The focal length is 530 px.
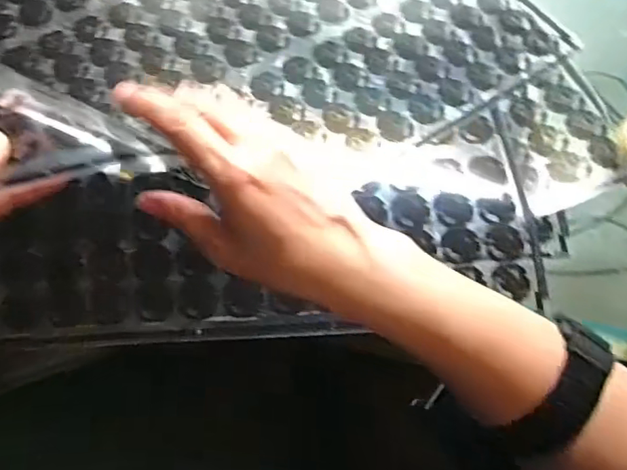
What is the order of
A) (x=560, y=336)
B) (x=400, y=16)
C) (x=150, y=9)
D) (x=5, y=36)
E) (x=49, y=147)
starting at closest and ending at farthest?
1. (x=49, y=147)
2. (x=560, y=336)
3. (x=5, y=36)
4. (x=150, y=9)
5. (x=400, y=16)

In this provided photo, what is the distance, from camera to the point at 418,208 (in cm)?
43.2

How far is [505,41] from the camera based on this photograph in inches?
20.23

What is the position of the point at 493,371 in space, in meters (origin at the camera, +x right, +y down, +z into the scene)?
(0.084, 0.065, 0.272)

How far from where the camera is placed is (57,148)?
25.8cm

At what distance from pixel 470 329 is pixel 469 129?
24.5 cm

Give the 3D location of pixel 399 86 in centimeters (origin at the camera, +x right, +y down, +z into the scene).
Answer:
(7.0, -12.8, 47.1)

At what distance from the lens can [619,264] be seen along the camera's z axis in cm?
68.3

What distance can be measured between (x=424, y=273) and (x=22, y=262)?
28.2 cm

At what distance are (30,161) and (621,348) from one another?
1.399ft

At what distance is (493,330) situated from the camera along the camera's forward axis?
276 mm

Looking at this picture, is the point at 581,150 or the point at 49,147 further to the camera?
the point at 581,150

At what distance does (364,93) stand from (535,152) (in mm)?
148

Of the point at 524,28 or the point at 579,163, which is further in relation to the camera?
the point at 524,28

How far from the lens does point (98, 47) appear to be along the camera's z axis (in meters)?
0.435

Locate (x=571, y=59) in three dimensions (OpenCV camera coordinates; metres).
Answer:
(0.223, -0.157, 0.511)

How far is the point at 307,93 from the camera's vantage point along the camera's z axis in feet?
1.492

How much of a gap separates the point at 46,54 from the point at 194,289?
0.799 feet

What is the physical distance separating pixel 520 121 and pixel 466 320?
0.881ft

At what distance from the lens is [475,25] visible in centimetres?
51.5

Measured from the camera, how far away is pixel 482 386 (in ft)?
0.908

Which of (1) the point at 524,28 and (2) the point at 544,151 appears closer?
(2) the point at 544,151

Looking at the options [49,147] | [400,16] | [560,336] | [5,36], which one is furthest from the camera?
[400,16]
